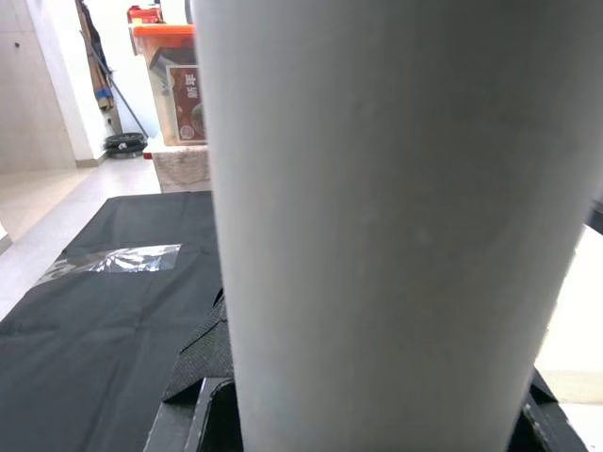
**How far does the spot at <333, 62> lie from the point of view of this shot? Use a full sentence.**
The depth of the spot at <333, 62> is 40 mm.

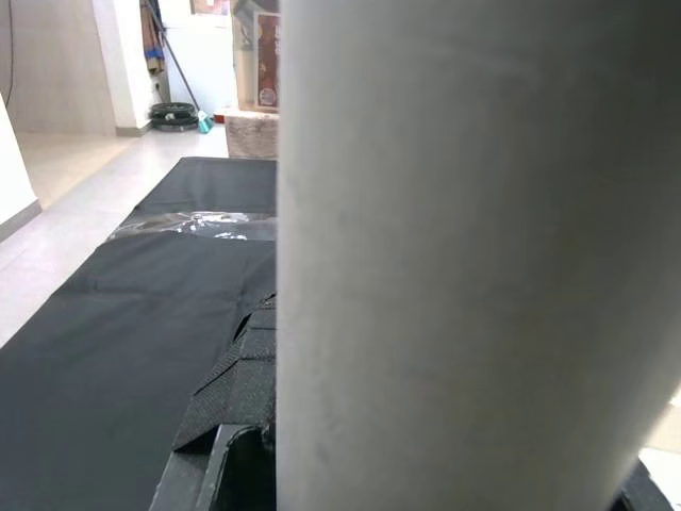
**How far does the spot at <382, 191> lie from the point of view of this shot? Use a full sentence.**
The depth of the spot at <382, 191> is 46 mm.

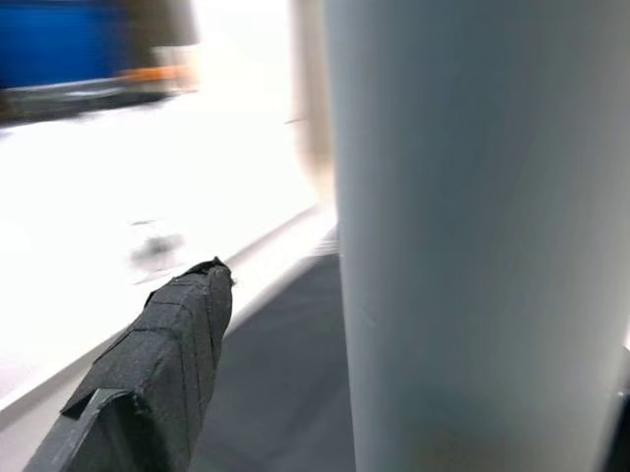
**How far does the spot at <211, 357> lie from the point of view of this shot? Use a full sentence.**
The depth of the spot at <211, 357> is 79 mm.

